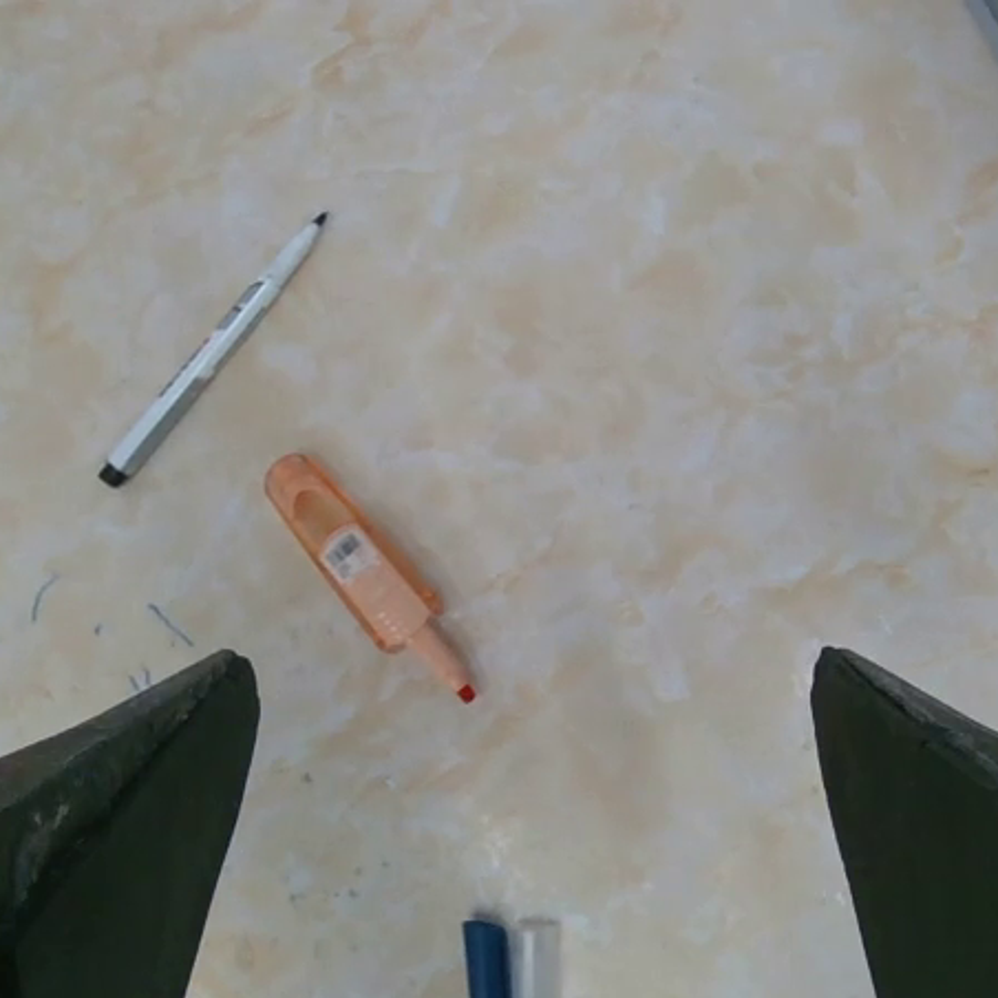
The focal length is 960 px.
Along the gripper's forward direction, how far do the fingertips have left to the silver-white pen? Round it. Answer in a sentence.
The remaining forward travel before the fingers are even with the silver-white pen is 22 cm.
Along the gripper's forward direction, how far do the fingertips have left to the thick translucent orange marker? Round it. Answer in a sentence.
The remaining forward travel before the fingers are even with the thick translucent orange marker is 12 cm.
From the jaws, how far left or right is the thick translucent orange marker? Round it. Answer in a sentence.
The side-to-side move that centers the gripper on the thick translucent orange marker is 6 cm left.
